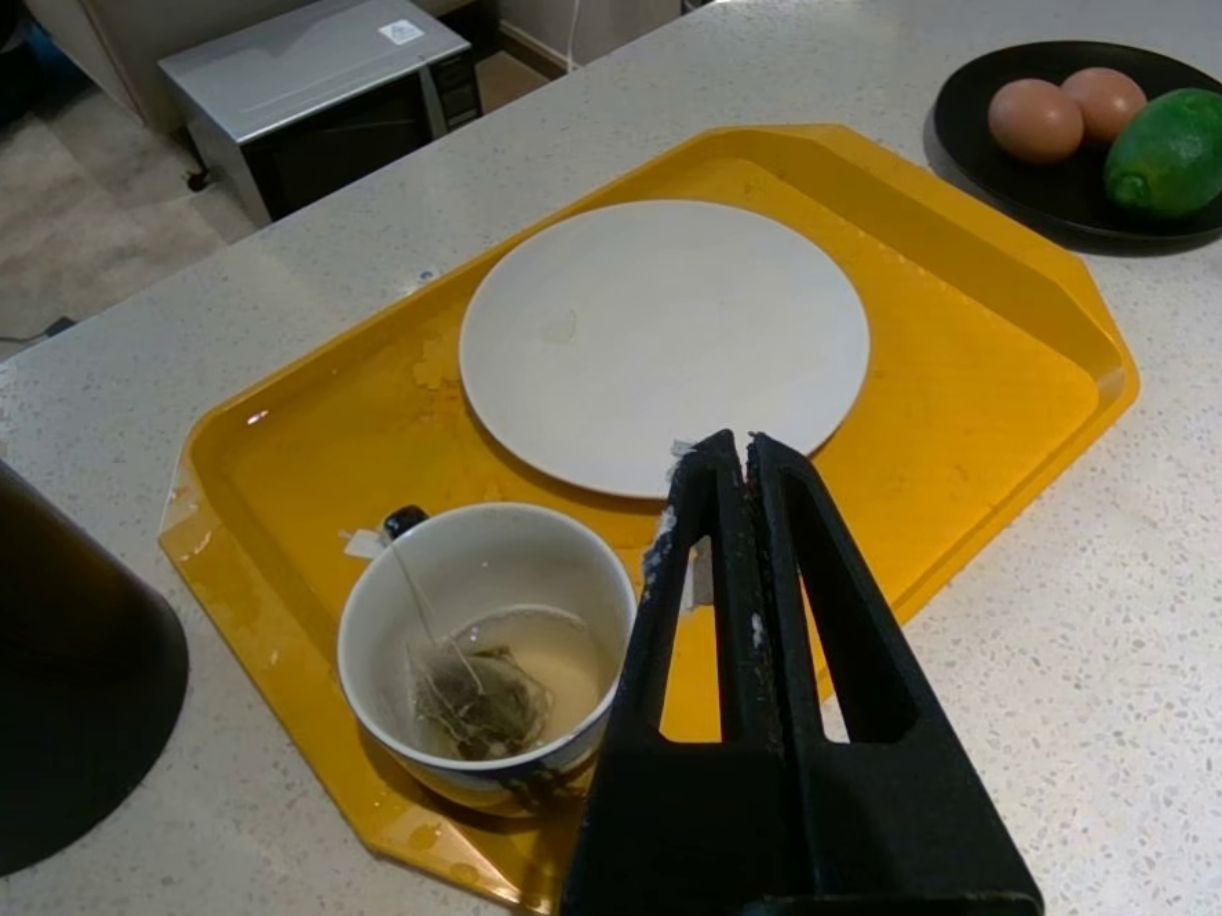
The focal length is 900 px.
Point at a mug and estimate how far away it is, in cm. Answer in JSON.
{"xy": [496, 555], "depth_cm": 30.6}
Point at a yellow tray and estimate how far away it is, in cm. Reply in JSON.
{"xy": [349, 438], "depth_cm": 43.7}
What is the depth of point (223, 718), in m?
0.361
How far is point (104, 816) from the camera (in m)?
0.336
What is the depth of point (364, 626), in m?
0.279
